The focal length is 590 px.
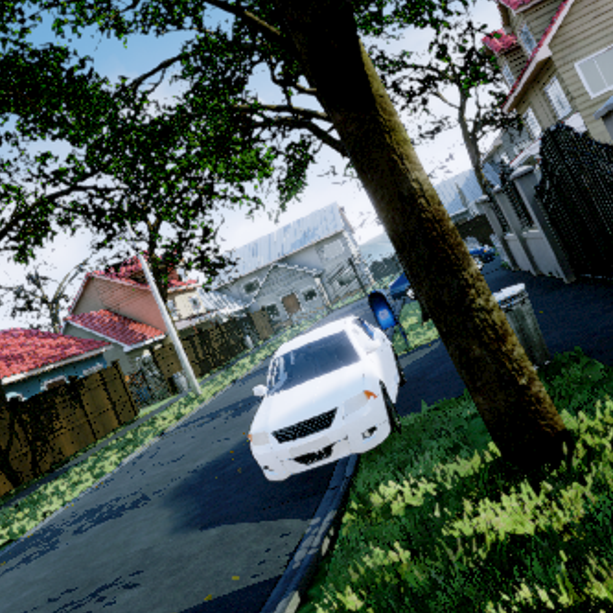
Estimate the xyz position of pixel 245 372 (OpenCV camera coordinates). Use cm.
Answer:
(-279, 280, 2572)

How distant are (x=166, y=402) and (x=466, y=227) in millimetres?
22800

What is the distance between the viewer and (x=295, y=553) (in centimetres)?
535

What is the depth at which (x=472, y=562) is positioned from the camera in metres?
3.57

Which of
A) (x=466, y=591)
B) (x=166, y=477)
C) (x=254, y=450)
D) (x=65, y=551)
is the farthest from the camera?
(x=166, y=477)

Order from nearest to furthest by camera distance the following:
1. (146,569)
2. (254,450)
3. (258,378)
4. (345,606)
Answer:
(345,606) → (146,569) → (254,450) → (258,378)

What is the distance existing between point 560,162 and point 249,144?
765 cm

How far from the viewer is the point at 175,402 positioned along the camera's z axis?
24.2 metres

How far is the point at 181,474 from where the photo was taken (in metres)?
10.4

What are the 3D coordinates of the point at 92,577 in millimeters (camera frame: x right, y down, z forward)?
(-2506, 3109, 6809)

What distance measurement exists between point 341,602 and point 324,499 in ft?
7.75

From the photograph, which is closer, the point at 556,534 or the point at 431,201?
the point at 556,534

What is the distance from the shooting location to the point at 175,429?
1689 centimetres

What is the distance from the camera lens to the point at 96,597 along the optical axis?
6126mm

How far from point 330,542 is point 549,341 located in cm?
465

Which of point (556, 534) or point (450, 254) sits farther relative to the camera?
point (450, 254)

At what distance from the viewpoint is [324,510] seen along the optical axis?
239 inches

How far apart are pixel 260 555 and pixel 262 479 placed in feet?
7.97

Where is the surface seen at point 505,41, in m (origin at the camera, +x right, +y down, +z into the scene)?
(8.76, -12.00, 26.91)

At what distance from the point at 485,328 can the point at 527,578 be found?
1.65 metres

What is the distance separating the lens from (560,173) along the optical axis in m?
10.3

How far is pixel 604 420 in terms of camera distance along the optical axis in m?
4.85

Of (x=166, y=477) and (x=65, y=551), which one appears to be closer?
(x=65, y=551)
